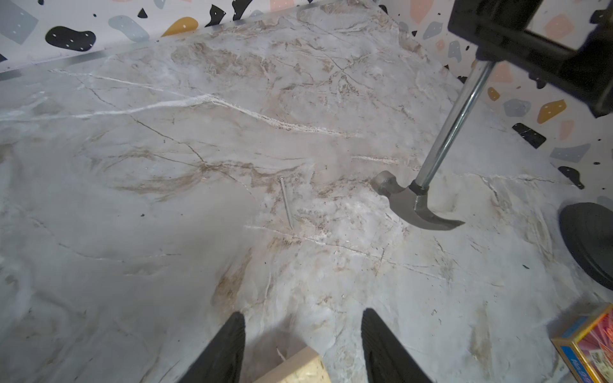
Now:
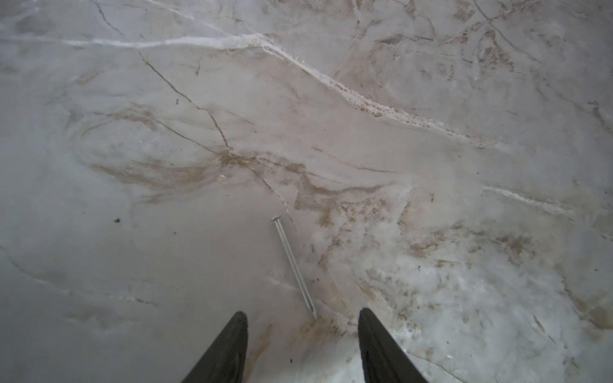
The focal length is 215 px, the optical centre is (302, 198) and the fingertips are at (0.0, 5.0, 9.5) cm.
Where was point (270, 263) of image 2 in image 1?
[243, 217]
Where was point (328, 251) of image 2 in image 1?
[274, 205]
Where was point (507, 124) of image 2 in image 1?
[359, 123]
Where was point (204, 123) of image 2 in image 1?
[185, 151]
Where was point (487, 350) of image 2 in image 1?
[365, 233]
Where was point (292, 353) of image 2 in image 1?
[265, 259]
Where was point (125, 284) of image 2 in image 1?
[157, 248]
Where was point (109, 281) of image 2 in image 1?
[146, 248]
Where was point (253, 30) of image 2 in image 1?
[204, 92]
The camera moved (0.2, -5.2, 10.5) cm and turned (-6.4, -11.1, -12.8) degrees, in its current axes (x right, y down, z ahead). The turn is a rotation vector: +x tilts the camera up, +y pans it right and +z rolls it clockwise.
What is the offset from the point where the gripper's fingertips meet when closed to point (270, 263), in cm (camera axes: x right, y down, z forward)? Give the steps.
In image 1: (243, 217)
Lens distortion: small
Corrected for the turn = (243, 217) rotated by (6.4, 11.1, 12.8) degrees = (286, 184)
Shift in y = 184 - 263 = -79 px
Pixels from centre = 184 - 198 = -14 px
Depth = (focal length * move down - pixels from centre * move ahead) / shift = (215 * (-5.2) - (-14) * 10.5) / (-79) = (-1118 - (-147)) / (-79) = -971 / (-79) = 12.3 cm
Right of the camera: about -1.9 cm
Down from the camera: about 3.4 cm
From the fingertips = (right, down, depth) - fingertips = (-1.9, 3.4, 12.3) - (0.0, 5.0, 9.5) = (-1.9, -1.6, 2.8) cm
Is that point where the fingertips would close? no
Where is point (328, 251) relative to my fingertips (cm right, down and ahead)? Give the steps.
In image 1: (274, 205)
Lens distortion: small
Corrected for the turn = (274, 205) rotated by (6.4, 11.1, 12.8) degrees = (317, 179)
Shift in y = 179 - 251 = -72 px
Pixels from centre = 179 - 198 = -19 px
Depth = (focal length * move down - pixels from centre * move ahead) / shift = (215 * (-5.2) - (-19) * 10.5) / (-72) = (-1118 - (-199.5)) / (-72) = -918.5 / (-72) = 12.8 cm
Right of the camera: about 1.5 cm
Down from the camera: about 3.0 cm
From the fingertips = (right, down, depth) - fingertips = (1.5, 3.0, 12.8) - (0.0, 5.0, 9.5) = (1.5, -2.0, 3.3) cm
Is that point where the fingertips would close? no
